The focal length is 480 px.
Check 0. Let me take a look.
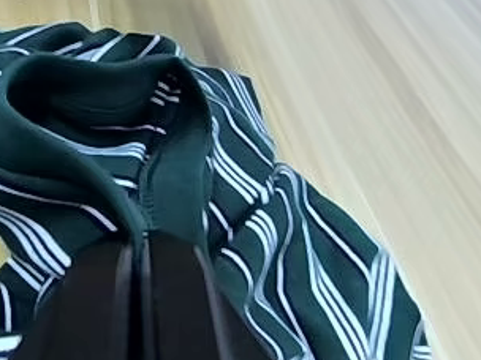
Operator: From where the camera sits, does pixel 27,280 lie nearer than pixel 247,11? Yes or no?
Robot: Yes.
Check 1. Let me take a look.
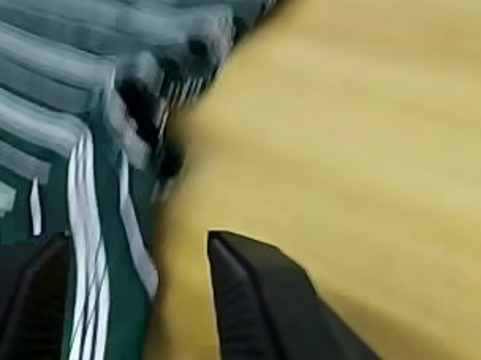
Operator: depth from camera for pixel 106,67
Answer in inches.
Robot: Maybe 8.0 inches.
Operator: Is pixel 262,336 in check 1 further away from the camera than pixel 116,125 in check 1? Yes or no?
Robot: No.
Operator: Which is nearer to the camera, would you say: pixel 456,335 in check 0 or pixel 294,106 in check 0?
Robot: Pixel 456,335 in check 0 is closer to the camera.
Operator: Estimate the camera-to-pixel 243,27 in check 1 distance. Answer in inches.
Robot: Roughly 8.3 inches from the viewpoint.
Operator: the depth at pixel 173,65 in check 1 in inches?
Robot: Looks like 7.6 inches.
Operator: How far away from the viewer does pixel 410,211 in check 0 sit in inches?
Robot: Somewhere near 13.1 inches.
